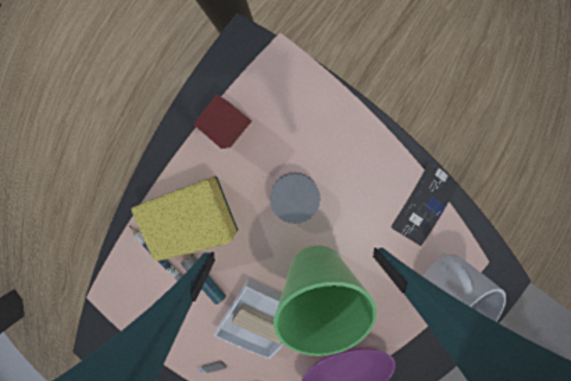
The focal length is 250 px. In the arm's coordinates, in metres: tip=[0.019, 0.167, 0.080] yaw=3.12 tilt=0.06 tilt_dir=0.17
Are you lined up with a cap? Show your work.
Cap: pixel (295, 198)
Going straight down, the gripper lands at: (293, 199)
Error right in the image ≈ 0.002 m
Error up in the image ≈ 0.001 m
Image right, in the arm's axes = (cos(yaw), sin(yaw)) = (cos(3.12), sin(3.12)) = (-1.000, 0.022)
Image up, in the arm's axes = (-sin(yaw), cos(yaw)) = (-0.022, -1.000)
Move = error right × image right + error up × image up = 0.002 × (-1.000, 0.022) + 0.001 × (-0.022, -1.000) = (-0.002, -0.001) m
New position = tip + move = (0.019, 0.167) + (-0.002, -0.001) = (0.017, 0.166) m
Distance to move = √((-0.002)² + (-0.001)²) = 0.002 m
Lined up (within 0.02 m)? 0.002 < 0.02, so yes
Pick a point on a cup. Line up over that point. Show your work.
Cup: pixel (323, 307)
Going straight down, the gripper lands at: (293, 199)
Error right in the image ≈ 0.034 m
Error up in the image ≈ -0.115 m
Image right, in the arm's axes = (cos(yaw), sin(yaw)) = (cos(3.12), sin(3.12)) = (-1.000, 0.022)
Image up, in the arm's axes = (-sin(yaw), cos(yaw)) = (-0.022, -1.000)
Move = error right × image right + error up × image up = 0.034 × (-1.000, 0.022) + (-0.115) × (-0.022, -1.000) = (-0.031, 0.116) m
New position = tip + move = (0.019, 0.167) + (-0.031, 0.116) = (-0.012, 0.283) m
Distance to move = √((-0.031)² + 0.116²) = 0.120 m
Lined up before the move (within 0.02 m)? 0.120 ≥ 0.02, so no
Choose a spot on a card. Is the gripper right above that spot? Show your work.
Card: pixel (425, 205)
Going straight down, the gripper lands at: (293, 199)
Error right in the image ≈ 0.152 m
Error up in the image ≈ -0.014 m
Image right, in the arm's axes = (cos(yaw), sin(yaw)) = (cos(3.12), sin(3.12)) = (-1.000, 0.022)
Image up, in the arm's axes = (-sin(yaw), cos(yaw)) = (-0.022, -1.000)
Move = error right × image right + error up × image up = 0.152 × (-1.000, 0.022) + (-0.014) × (-0.022, -1.000) = (-0.152, 0.017) m
New position = tip + move = (0.019, 0.167) + (-0.152, 0.017) = (-0.133, 0.184) m
Distance to move = √((-0.152)² + 0.017²) = 0.153 m
Lined up (within 0.02 m)? 0.153 ≥ 0.02, so no
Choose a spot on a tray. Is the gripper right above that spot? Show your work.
Tray: pixel (259, 305)
Going straight down, the gripper lands at: (293, 199)
Error right in the image ≈ -0.037 m
Error up in the image ≈ -0.138 m
Image right, in the arm's axes = (cos(yaw), sin(yaw)) = (cos(3.12), sin(3.12)) = (-1.000, 0.022)
Image up, in the arm's axes = (-sin(yaw), cos(yaw)) = (-0.022, -1.000)
Move = error right × image right + error up × image up = -0.037 × (-1.000, 0.022) + (-0.138) × (-0.022, -1.000) = (0.040, 0.137) m
New position = tip + move = (0.019, 0.167) + (0.040, 0.137) = (0.059, 0.304) m
Distance to move = √(0.040² + 0.137²) = 0.143 m
Lined up (within 0.02 m)? 0.143 ≥ 0.02, so no
